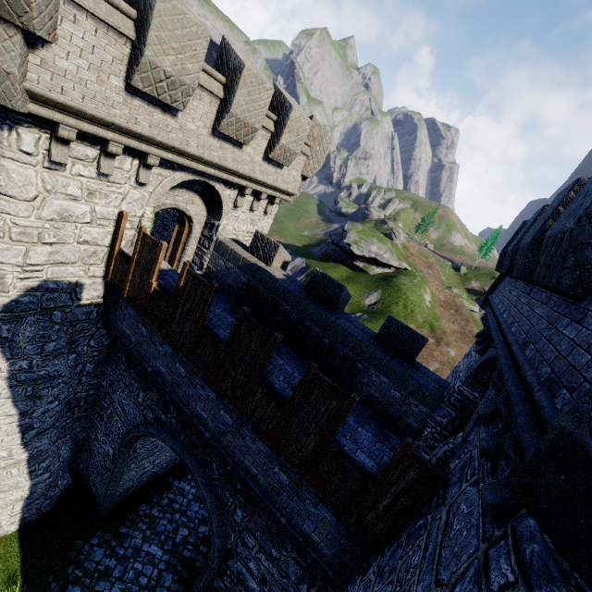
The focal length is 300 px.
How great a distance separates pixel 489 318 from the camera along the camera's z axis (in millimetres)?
7914

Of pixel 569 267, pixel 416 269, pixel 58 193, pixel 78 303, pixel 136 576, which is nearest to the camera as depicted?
pixel 569 267

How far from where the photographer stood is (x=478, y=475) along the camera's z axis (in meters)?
3.86

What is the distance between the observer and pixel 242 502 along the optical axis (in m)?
8.02

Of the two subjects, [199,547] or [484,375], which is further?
[199,547]

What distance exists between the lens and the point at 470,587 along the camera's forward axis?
2652 mm

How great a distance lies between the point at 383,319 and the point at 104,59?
36813 millimetres

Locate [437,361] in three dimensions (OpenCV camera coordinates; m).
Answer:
(16.43, 7.55, 34.25)

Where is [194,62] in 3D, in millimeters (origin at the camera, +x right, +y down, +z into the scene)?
(-2361, -5443, 6898)

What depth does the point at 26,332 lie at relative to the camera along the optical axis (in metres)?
8.20

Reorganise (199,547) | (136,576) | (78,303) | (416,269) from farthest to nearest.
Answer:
(416,269), (199,547), (136,576), (78,303)

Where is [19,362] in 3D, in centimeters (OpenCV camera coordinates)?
(-790, 189, 847)

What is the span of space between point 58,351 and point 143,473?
287 inches

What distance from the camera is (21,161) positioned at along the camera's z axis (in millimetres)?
6320

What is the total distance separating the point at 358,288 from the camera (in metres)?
45.9

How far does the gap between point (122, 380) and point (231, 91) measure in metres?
10.0

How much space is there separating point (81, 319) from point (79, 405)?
418cm

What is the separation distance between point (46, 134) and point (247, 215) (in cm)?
714

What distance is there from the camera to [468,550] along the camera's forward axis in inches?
119

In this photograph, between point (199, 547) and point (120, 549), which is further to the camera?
point (199, 547)

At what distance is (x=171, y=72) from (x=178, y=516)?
16.6 meters

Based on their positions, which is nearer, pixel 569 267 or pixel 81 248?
pixel 569 267

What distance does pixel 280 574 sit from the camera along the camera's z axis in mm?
7570
